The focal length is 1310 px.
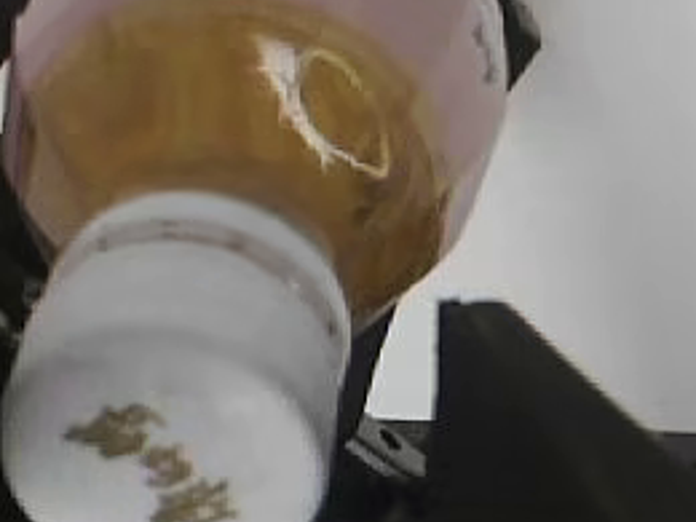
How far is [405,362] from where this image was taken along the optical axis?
403 millimetres

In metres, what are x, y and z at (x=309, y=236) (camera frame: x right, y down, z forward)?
(-0.004, -0.003, 0.140)

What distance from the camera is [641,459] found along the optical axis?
0.09 meters

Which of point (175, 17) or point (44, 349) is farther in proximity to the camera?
point (175, 17)

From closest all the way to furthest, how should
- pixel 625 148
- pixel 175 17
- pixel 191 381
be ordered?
pixel 191 381 → pixel 175 17 → pixel 625 148

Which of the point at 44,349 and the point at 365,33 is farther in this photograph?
the point at 365,33

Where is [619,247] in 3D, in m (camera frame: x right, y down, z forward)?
(0.068, -0.004, 0.343)

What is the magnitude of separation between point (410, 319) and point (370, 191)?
0.24 m

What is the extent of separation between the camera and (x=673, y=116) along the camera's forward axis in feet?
1.04

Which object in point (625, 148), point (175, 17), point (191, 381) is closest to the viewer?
point (191, 381)

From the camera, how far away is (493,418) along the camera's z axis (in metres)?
0.10

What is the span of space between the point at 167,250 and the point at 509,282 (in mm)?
244

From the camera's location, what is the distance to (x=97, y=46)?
158 mm

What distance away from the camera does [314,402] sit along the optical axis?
125 millimetres

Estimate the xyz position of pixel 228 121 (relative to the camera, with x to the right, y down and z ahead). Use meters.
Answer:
(-0.014, -0.016, 0.151)

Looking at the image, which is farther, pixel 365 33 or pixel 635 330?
pixel 635 330

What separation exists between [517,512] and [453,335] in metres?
0.02

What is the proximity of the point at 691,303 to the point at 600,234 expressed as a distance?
2.7 cm

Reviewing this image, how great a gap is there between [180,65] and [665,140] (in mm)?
192

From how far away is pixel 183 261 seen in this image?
12.7 centimetres

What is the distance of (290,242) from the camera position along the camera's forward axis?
0.443 feet

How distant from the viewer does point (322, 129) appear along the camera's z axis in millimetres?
154
